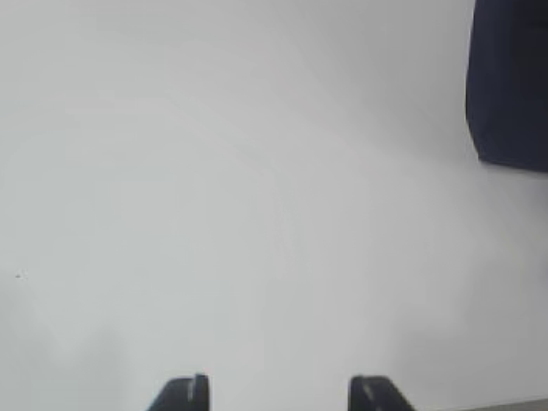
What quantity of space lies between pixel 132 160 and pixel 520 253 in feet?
0.725

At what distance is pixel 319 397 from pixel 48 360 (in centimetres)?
13.4

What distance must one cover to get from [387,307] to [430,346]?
0.093ft

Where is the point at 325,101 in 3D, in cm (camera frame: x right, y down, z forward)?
(3.1, -6.2, 46.1)

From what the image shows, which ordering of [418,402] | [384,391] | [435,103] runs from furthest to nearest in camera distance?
[435,103] → [418,402] → [384,391]

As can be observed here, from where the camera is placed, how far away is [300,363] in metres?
0.358

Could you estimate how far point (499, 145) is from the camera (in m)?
0.397

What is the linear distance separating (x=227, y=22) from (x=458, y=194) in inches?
8.00

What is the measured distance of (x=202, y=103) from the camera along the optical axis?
469 mm

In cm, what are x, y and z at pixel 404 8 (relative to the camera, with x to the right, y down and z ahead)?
(8.5, -12.8, 50.6)

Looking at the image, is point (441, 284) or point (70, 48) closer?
point (441, 284)

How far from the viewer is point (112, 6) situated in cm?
53.5

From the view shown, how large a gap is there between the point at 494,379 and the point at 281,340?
0.099 meters

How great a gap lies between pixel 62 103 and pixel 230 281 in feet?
0.580

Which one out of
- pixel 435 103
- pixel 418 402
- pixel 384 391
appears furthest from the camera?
pixel 435 103

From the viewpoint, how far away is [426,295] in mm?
374

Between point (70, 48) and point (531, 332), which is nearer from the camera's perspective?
point (531, 332)

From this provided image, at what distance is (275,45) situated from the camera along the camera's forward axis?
1.626 feet

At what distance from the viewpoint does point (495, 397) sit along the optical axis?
0.340 metres

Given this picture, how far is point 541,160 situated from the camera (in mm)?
397

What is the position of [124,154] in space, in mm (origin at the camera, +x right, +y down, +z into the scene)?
(-88, -30, 450)

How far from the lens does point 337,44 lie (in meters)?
0.491

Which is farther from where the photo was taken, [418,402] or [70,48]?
[70,48]
